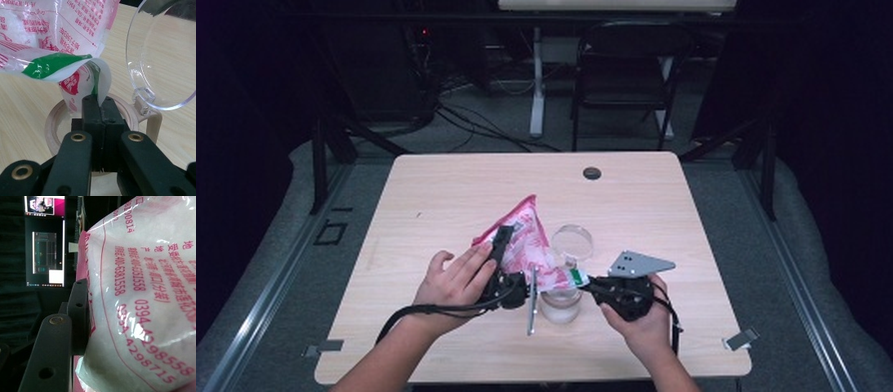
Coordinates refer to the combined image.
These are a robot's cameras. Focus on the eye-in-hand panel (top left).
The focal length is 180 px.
Given 7.5 inches, is the lid at (178, 53) nearer the camera than that?
Yes.
Given 1.2 inches, is the point at (164, 175) nearer the camera than that?
No.
Given 2 inches, is the point at (125, 153) nearer the camera than that?
No.
